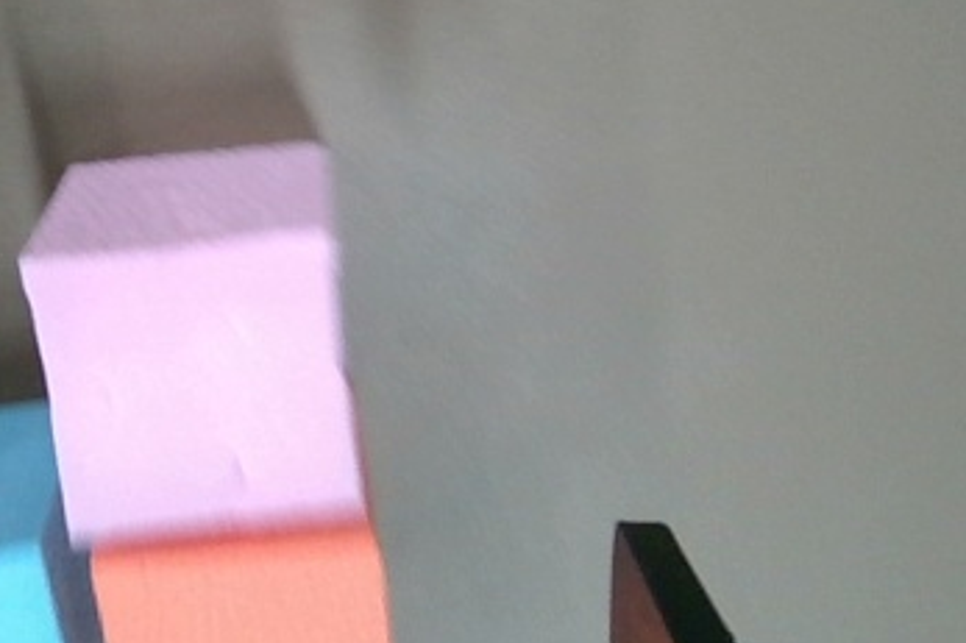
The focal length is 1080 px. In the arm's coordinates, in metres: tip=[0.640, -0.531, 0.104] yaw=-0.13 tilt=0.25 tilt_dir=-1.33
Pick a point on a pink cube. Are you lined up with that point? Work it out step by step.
Pink cube: pixel (196, 332)
Spot straight below the gripper: (287, 451)
Offset right in the image ≈ -0.015 m
Offset up in the image ≈ 0.024 m
Image right, in the arm's axes = (cos(yaw), sin(yaw)) = (cos(-0.13), sin(-0.13)) = (0.992, -0.130)
Image up, in the arm's axes = (-sin(yaw), cos(yaw)) = (0.130, 0.992)
Move = offset right * image right + offset up * image up = -0.015 * (0.992, -0.130) + 0.024 * (0.130, 0.992) = (-0.012, 0.026) m
Goal = tip + move = (0.640, -0.531) + (-0.012, 0.026) = (0.628, -0.505) m
Distance to move = sqrt((-0.012)^2 + 0.026^2) = 0.029 m
Lined up (within 0.02 m)? 0.029 >= 0.02, so no
